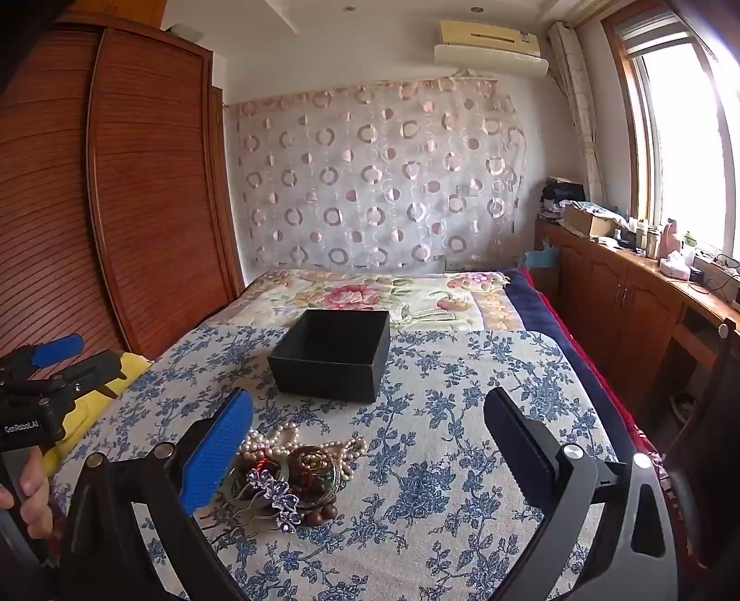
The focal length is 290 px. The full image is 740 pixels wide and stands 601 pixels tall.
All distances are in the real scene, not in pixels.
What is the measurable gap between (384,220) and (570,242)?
1350 mm

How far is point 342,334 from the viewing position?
41.7 centimetres

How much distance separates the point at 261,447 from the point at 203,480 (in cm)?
20.3

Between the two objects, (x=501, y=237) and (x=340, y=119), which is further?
(x=501, y=237)

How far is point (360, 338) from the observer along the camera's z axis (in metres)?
0.412

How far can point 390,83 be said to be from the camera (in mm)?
1601

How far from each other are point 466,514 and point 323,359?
0.909 ft

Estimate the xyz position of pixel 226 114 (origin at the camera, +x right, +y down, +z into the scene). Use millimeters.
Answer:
(-1204, -1675, 1761)

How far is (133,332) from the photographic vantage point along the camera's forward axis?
75.7 centimetres

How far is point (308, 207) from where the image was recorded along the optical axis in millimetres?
2089

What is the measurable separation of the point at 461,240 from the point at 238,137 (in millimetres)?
2004

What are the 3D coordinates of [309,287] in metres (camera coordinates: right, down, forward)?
(-0.302, -0.124, 1.443)

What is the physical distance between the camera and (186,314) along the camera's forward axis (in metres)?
1.063

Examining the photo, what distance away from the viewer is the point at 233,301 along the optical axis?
1415 millimetres

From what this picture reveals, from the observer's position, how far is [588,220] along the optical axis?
121.9 centimetres

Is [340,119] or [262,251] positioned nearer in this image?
[340,119]

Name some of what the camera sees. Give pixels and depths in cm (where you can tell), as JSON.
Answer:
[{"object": "blue-flowered cloth", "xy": [440, 463], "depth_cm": 23.5}, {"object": "black box", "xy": [333, 356]}, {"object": "purple hair comb", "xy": [278, 502], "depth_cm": 18.1}]

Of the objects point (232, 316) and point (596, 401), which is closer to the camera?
point (596, 401)
